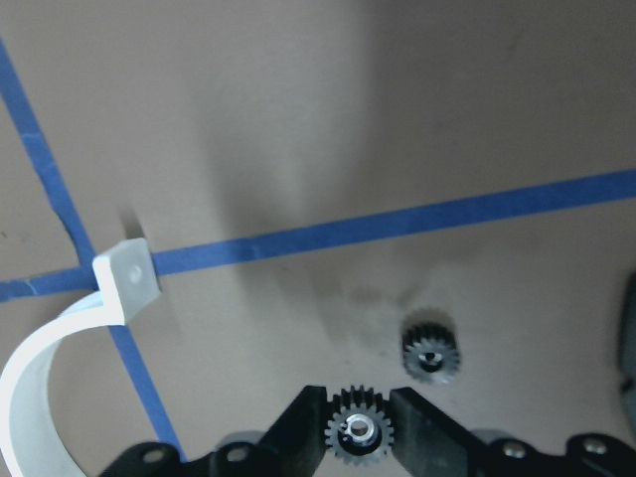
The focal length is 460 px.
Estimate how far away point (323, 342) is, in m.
0.184
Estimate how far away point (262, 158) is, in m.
0.160
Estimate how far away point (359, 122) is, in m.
0.151
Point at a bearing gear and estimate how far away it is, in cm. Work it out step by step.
Pixel: (429, 348)
Edges: (403, 353), (458, 353)
Size in the image = 458 - 403 = 55 px
Physical size ≈ 2.1 cm
Distance from the camera = focal length × physical size / size in the image = 460 × 2.1 / 55 = 17.6 cm
